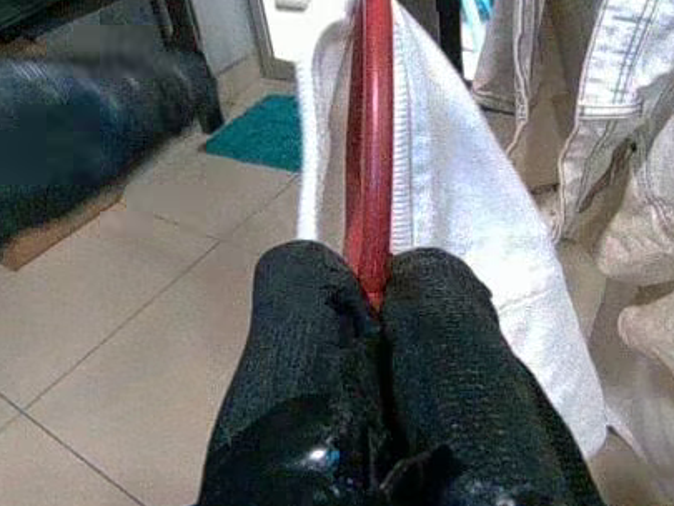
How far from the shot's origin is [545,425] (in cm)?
6.7

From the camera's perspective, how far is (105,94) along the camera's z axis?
11.1cm

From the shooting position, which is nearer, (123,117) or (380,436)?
(380,436)

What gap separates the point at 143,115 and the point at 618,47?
17.96 inches

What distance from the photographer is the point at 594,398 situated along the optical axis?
0.176m

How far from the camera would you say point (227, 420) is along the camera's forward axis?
0.068m

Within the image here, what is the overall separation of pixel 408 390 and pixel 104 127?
0.236 ft

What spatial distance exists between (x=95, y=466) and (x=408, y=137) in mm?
1190

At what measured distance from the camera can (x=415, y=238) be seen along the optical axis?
12.4cm

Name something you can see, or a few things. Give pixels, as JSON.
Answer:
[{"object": "red hanger", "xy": [366, 95]}]

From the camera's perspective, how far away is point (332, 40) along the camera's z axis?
0.398 ft

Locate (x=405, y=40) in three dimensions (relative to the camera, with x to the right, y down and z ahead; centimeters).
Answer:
(1.2, -3.8, 11.9)

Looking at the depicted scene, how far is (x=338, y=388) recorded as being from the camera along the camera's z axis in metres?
0.065

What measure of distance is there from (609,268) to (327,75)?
23.40 inches

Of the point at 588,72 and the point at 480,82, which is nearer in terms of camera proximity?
the point at 588,72

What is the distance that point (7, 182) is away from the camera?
10.8 centimetres

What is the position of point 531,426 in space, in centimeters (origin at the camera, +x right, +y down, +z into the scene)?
(1.8, 1.6, 6.3)
